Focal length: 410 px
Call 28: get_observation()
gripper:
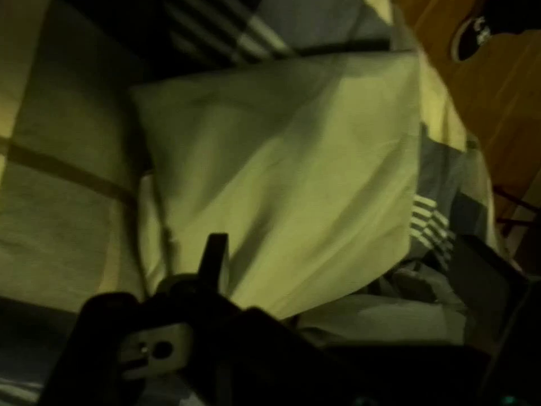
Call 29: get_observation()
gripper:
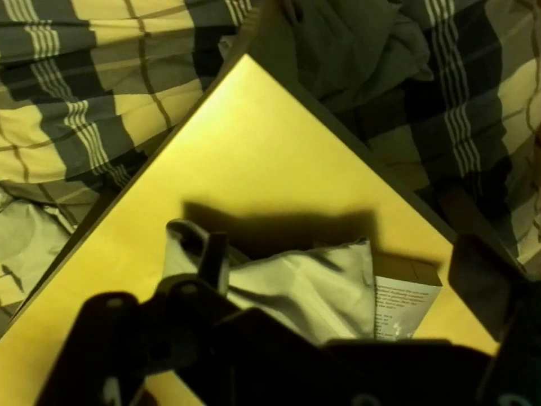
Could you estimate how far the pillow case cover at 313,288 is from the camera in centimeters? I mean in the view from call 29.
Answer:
about 31.5 cm
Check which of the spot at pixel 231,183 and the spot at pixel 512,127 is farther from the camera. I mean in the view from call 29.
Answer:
the spot at pixel 512,127
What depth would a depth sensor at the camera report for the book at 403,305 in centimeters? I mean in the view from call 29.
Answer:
about 33.1 cm
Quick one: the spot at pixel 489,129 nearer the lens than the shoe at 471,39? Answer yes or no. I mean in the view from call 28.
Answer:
no
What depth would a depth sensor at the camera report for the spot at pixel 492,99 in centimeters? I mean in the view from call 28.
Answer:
about 174.0 cm
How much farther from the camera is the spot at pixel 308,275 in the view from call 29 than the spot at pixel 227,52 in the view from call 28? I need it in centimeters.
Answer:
9.3 cm
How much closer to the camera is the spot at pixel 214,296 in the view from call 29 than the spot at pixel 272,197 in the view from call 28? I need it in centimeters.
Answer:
10.5 cm
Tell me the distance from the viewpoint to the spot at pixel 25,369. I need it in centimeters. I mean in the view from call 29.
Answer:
about 45.0 cm
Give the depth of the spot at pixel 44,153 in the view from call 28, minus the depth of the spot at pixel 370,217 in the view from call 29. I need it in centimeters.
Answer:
-12.3 cm
